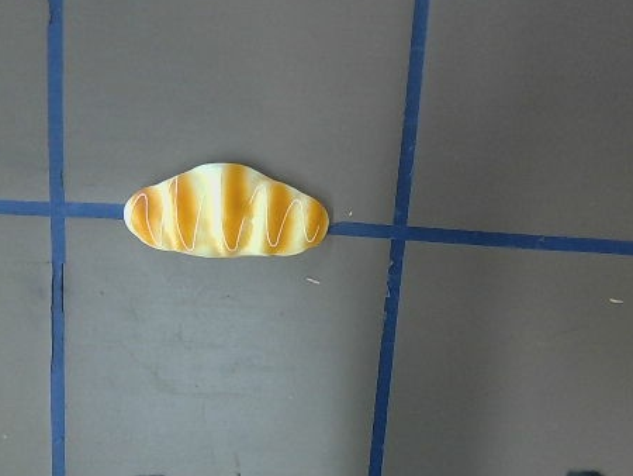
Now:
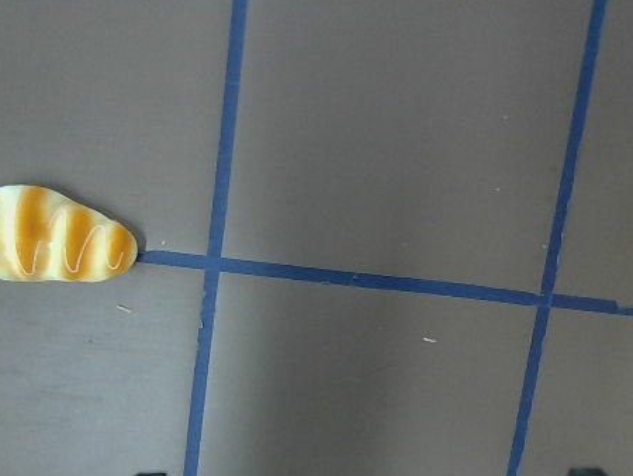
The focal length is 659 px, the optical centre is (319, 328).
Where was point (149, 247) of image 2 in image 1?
[337, 218]
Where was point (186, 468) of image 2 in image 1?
[374, 433]
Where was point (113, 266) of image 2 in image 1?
[310, 239]
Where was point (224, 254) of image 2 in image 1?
[410, 222]
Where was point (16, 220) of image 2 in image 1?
[222, 198]
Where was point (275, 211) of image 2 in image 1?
[461, 177]
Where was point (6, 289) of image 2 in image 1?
[203, 266]
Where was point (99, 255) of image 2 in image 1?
[297, 229]
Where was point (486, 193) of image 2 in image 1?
out of view
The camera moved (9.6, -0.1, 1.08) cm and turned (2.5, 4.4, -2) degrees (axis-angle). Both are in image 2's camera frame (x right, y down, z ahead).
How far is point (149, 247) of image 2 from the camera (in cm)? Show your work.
Same point in image 1: (337, 218)
Lens distortion: small
Corrected for the turn = (337, 218) rotated by (-2.5, -4.4, 2) degrees = (290, 247)
Parallax in x = 290 − 149 = 141 px
Pixels from centre = 290 − 319 = -29 px
Depth = (focal length × move right − pixels from centre × move ahead) / parallax = (659 × 9.6 − (-29) × 1.08) / 141 = (6326.4 − (-31.32)) / 141 = 6357.72 / 141 = 45.1 cm
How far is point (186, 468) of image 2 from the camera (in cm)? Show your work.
Same point in image 1: (374, 433)
Lens distortion: small
Corrected for the turn = (374, 433) rotated by (-2.5, -4.4, 2) degrees = (319, 463)
Parallax in x = 319 − 186 = 133 px
Pixels from centre = 319 − 319 = 0 px
Depth = (focal length × move right − pixels from centre × move ahead) / parallax = (659 × 9.6 − 0 × 1.08) / 133 = (6326.4 − 0) / 133 = 6326.4 / 133 = 47.6 cm
